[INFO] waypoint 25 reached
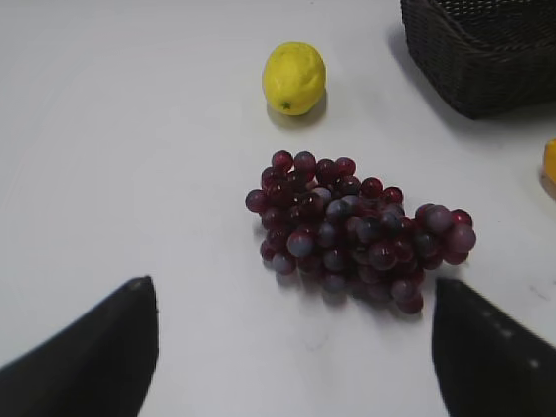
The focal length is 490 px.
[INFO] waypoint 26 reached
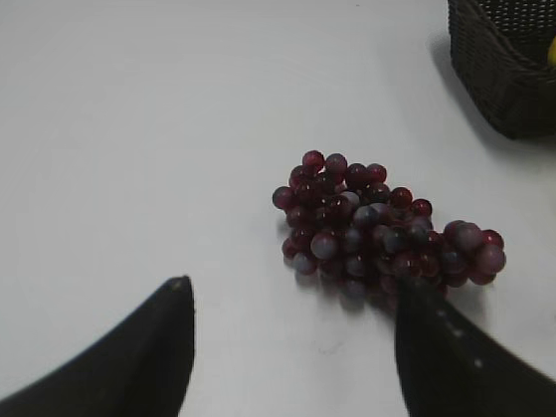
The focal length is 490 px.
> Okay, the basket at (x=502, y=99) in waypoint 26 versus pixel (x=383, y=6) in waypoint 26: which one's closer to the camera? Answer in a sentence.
Between pixel (x=383, y=6) in waypoint 26 and the basket at (x=502, y=99) in waypoint 26, the nearer to the camera turns out to be the basket at (x=502, y=99) in waypoint 26.
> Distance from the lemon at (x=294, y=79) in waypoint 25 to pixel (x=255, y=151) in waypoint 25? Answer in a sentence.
Going straight from pixel (x=255, y=151) in waypoint 25 to the lemon at (x=294, y=79) in waypoint 25 covers 7.7 cm.
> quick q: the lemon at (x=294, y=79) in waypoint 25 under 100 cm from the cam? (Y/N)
Y
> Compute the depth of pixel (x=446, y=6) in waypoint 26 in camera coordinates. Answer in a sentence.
Seen from the camera, pixel (x=446, y=6) in waypoint 26 lies at a depth of 59.9 cm.
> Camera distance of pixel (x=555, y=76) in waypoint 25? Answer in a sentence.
From the lens, pixel (x=555, y=76) in waypoint 25 is about 44.3 cm away.
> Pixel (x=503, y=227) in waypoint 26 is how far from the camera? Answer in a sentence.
Along the camera's viewing axis, pixel (x=503, y=227) in waypoint 26 is 40.6 cm out.
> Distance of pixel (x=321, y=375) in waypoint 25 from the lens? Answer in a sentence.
The picture puts pixel (x=321, y=375) in waypoint 25 at a depth of 33.6 cm.
